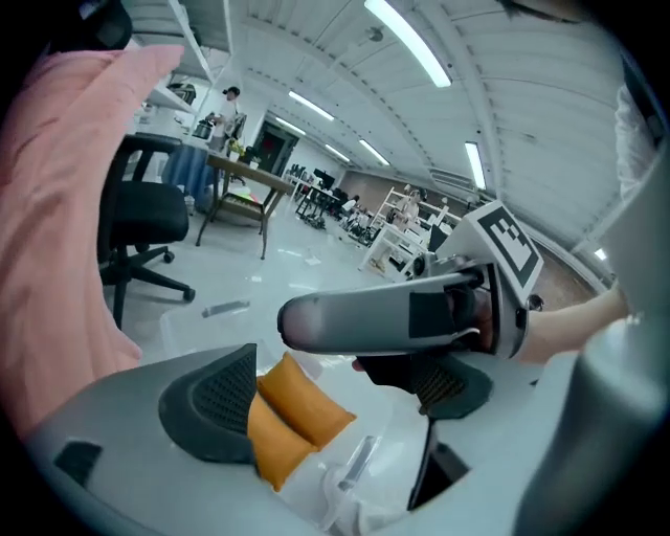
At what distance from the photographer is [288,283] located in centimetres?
122.2

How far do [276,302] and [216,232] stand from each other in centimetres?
95.7

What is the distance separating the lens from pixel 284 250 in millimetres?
1664

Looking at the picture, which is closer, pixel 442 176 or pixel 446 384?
pixel 446 384

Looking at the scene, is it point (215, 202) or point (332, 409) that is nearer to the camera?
point (332, 409)

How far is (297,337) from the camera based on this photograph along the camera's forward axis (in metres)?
0.08

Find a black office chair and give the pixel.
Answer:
[142, 225]

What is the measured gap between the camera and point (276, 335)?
0.77m

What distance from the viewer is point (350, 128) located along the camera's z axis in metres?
3.76

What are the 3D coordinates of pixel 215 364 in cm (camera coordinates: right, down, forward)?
(-4.7, 3.9, 4.7)

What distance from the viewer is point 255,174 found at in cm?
88.1

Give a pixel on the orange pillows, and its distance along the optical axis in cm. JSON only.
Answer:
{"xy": [298, 409], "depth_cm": 41.7}

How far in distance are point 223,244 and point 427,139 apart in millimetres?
4124

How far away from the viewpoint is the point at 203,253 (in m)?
0.96

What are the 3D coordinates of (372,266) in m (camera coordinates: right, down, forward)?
(0.677, -0.004, 2.904)

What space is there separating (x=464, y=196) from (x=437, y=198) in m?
0.85

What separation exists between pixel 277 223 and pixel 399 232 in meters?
1.80

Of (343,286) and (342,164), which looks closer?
(343,286)

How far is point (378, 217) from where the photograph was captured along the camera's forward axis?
4.84 m
